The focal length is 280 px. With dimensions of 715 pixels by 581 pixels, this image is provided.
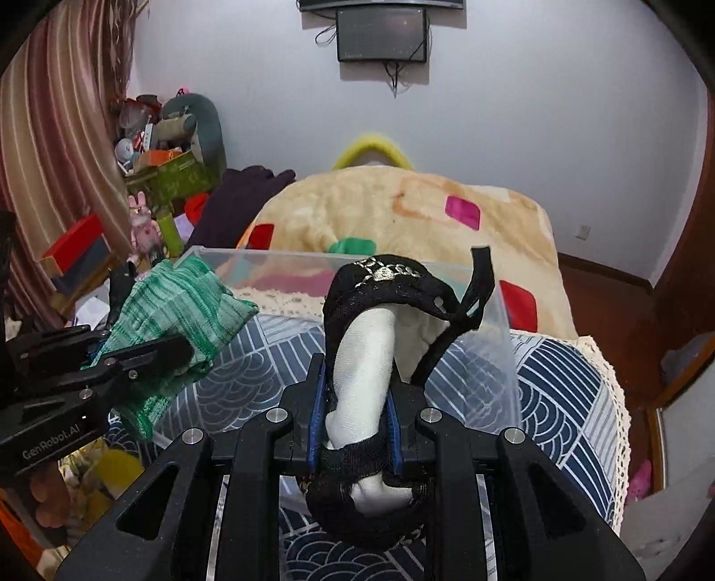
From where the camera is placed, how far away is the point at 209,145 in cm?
123.3

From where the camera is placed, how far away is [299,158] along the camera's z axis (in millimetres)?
1366

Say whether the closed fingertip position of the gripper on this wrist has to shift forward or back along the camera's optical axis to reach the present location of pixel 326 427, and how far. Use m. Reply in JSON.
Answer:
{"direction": "back", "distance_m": 0.043}

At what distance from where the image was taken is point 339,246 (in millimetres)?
514

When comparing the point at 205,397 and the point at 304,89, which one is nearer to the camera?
the point at 205,397

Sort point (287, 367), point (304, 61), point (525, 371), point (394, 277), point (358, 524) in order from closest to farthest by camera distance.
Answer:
point (358, 524) → point (394, 277) → point (525, 371) → point (287, 367) → point (304, 61)

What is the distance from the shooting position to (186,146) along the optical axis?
121.1cm

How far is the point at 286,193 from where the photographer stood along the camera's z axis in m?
0.626

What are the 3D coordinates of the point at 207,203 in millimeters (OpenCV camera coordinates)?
(-380, -248, 638)

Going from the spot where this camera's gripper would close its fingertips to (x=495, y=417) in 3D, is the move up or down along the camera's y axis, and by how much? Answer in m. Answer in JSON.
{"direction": "down", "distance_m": 0.024}

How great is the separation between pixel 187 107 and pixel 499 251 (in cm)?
168.5

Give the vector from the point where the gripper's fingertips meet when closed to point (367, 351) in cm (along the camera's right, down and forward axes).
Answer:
(0.5, -1.7, -3.2)

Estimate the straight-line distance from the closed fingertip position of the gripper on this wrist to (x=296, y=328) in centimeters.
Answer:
12.3

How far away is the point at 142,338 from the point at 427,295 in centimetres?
15.0

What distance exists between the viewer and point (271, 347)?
0.227 meters

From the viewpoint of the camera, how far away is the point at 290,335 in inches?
9.31

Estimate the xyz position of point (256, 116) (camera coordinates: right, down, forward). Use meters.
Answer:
(-0.512, -0.984, 1.219)

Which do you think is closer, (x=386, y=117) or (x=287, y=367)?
(x=287, y=367)

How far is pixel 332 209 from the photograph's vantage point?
565 millimetres

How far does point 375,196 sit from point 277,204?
0.224 meters

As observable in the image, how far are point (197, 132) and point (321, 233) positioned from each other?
1286 millimetres

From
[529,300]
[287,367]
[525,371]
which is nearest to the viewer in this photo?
[525,371]

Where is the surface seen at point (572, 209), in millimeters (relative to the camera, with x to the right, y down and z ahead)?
(1218, -479, 1096)

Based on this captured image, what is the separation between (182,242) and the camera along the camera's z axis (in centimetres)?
85.6

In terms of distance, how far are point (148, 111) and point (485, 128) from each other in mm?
1930

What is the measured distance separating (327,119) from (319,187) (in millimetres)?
838

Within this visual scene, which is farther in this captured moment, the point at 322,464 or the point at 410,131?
the point at 410,131
